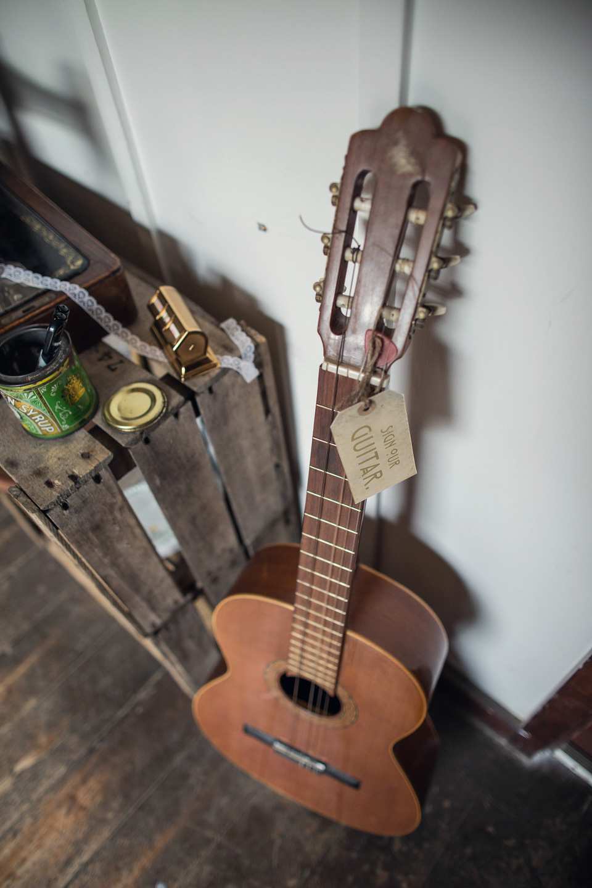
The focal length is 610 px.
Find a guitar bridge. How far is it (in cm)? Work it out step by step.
Position in the image: (301, 758)
Edges: (242, 727), (359, 786)
Span in pixels = sqrt((359 - 242)**2 + (786 - 727)**2) = 131 px
True span ~ 19.4 cm
Depth = focal length * true span / span in pixels = 610 * 19.4 / 131 = 90.3 cm
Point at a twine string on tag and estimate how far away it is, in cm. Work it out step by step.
Position in the image: (364, 377)
Edges: (353, 406), (379, 337)
Span in pixels = sqrt((379 - 353)**2 + (406 - 337)**2) = 74 px
True span ~ 6.4 cm
Depth = focal length * true span / span in pixels = 610 * 6.4 / 74 = 52.8 cm
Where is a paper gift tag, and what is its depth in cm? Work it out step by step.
Position in the image: (375, 444)
Edges: (370, 496), (381, 391)
Span in pixels = sqrt((381 - 370)**2 + (496 - 391)**2) = 106 px
True span ~ 9.4 cm
Depth = focal length * true span / span in pixels = 610 * 9.4 / 106 = 54.1 cm
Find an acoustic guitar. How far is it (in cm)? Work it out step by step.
Position in the image: (315, 597)
Edges: (315, 811), (395, 113)
Span in pixels = sqrt((395 - 315)**2 + (811 - 113)**2) = 703 px
True span ~ 88.4 cm
Depth = focal length * true span / span in pixels = 610 * 88.4 / 703 = 76.7 cm
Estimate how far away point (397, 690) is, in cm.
75.4
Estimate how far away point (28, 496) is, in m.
0.61
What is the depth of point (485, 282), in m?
0.54
